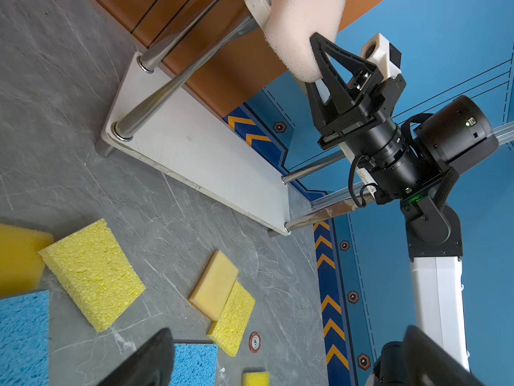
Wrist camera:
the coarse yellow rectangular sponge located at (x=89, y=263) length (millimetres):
119
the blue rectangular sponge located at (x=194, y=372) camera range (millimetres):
400
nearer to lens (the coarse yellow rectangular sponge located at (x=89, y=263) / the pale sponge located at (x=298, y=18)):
pale sponge
